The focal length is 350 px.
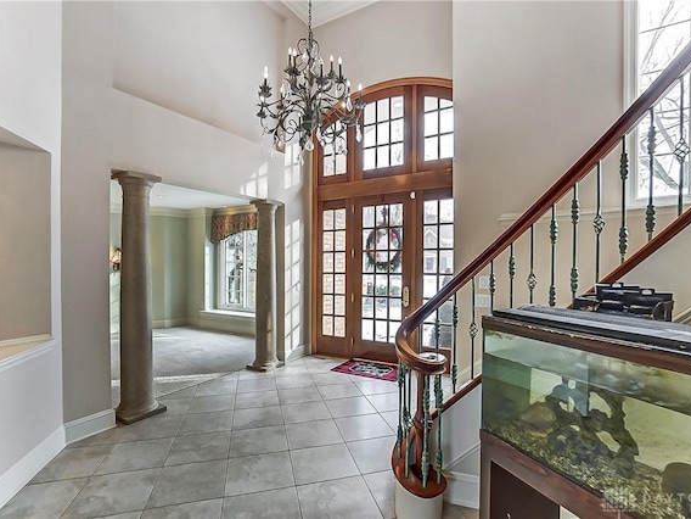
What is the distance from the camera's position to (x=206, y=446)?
9.49ft

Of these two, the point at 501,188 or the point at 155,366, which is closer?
the point at 501,188

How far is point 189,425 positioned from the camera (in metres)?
3.26

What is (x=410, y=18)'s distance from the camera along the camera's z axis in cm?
479

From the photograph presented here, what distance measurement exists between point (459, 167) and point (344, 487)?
3026mm

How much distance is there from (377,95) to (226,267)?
16.6ft

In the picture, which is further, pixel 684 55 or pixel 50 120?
pixel 50 120

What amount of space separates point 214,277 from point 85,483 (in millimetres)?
5977

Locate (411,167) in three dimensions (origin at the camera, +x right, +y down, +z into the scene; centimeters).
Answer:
(95, -131, 498)

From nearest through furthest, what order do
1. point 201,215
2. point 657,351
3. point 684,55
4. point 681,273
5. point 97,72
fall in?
point 657,351 → point 684,55 → point 681,273 → point 97,72 → point 201,215

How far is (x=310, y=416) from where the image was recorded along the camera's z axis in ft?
11.4

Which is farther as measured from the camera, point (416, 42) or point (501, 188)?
point (416, 42)

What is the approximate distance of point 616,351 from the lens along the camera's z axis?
1082 mm

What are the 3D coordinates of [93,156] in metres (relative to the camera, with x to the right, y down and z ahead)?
(-2.19, -0.89, 3.04)

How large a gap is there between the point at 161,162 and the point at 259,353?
2768 mm

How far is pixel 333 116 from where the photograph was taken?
5410mm

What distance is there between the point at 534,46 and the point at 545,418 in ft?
10.9

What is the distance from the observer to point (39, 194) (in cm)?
269

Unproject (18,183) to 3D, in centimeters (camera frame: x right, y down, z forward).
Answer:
(-246, -57, 263)

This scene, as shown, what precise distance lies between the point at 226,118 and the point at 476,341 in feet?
13.0

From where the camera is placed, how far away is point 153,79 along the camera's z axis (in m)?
3.73

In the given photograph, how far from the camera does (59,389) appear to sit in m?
2.84

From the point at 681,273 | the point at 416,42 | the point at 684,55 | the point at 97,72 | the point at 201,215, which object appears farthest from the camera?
the point at 201,215
